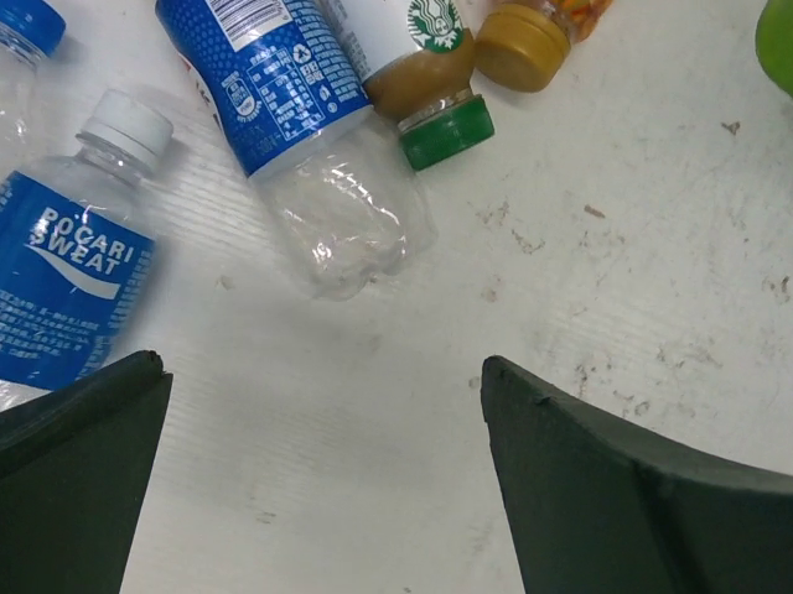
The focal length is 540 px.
Of the green cap at (460, 126) and the orange bottle, the object with the larger distance to the gripper's fingertips is the orange bottle.
Relative to the label, the orange bottle is on the right in the image.
For the label versus the green cap at (460, 126) in the camera frame, the vertical direction is down.
